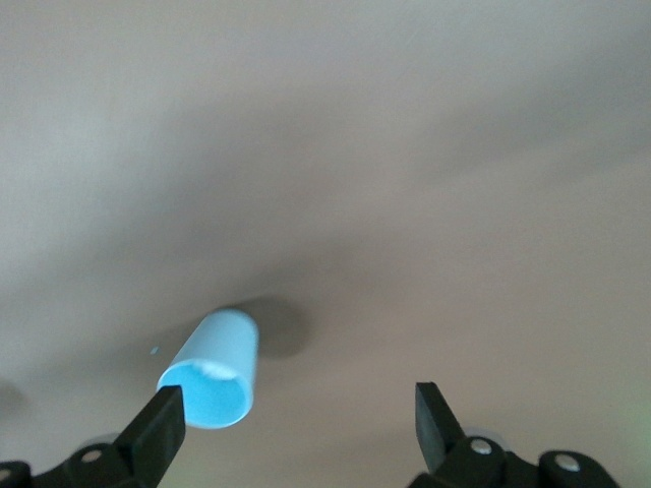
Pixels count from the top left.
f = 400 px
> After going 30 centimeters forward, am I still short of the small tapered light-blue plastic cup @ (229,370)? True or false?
False
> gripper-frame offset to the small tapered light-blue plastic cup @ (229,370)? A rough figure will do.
Shift 6 centimeters to the left, 5 centimeters down and 13 centimeters forward.
